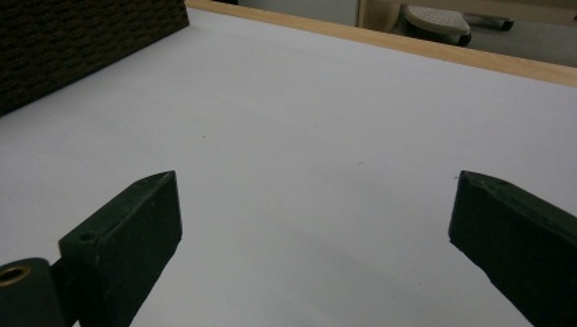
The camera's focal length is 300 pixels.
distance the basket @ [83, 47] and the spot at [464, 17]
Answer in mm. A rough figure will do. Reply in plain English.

They're about 2035 mm apart.

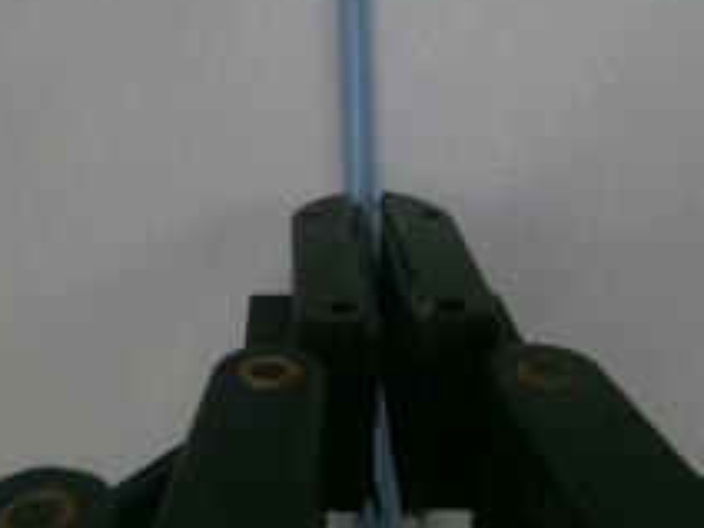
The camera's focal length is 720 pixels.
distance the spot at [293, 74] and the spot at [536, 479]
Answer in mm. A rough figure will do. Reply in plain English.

They're about 77 mm apart.

